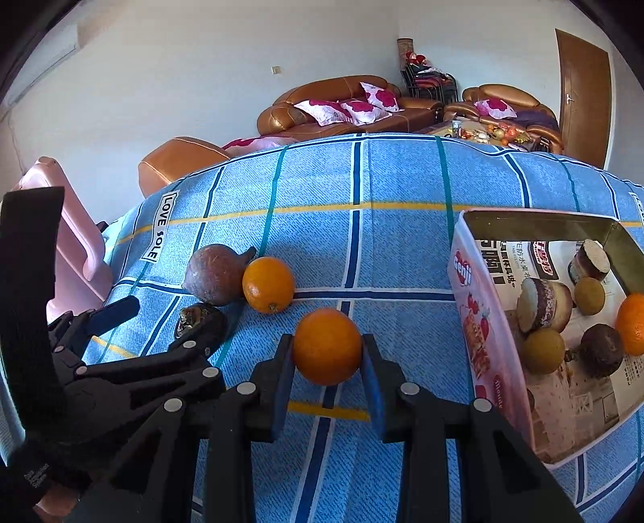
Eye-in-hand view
Does the right side of the frame lie nearer to the brown fruit at <215, 269> than the left side does?
Answer: no
Seen from the camera, which direction should I sweep my arm to get from the brown fruit at <215, 269> over to the small orange at <327, 342>: right or left?
Answer: right
In a depth image where larger numbers mean farther from the camera, which would have the larger value, the brown fruit at <215, 269> or the small orange at <327, 342>?
Answer: the brown fruit
Moving the brown fruit at <215, 269> and the small orange at <327, 342> only sideways so that one eclipses the other as seen from the camera, which does the eclipsing, the small orange at <327, 342> or the brown fruit at <215, 269>?
Answer: the small orange
